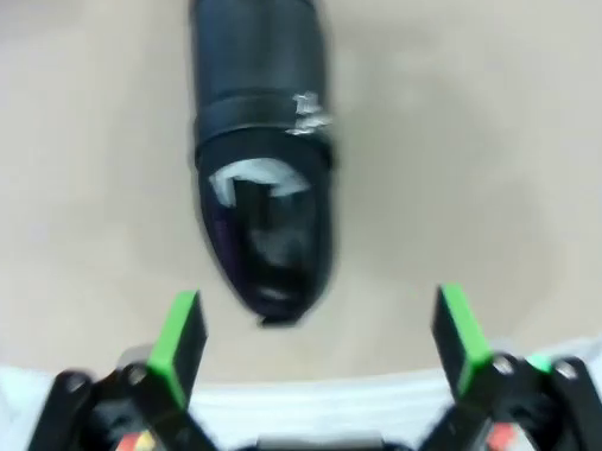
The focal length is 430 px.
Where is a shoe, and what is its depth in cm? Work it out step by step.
Pixel: (259, 56)
Edges: (196, 116), (325, 112)
Size in pixels = sqrt((325 - 196)^2 + (116 - 112)^2) = 129 px
Physical size: about 7.1 cm
Depth = focal length * physical size / size in pixels = 430 * 7.1 / 129 = 23.7 cm
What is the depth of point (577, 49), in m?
0.28
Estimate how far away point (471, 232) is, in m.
0.32
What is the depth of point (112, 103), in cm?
30.1
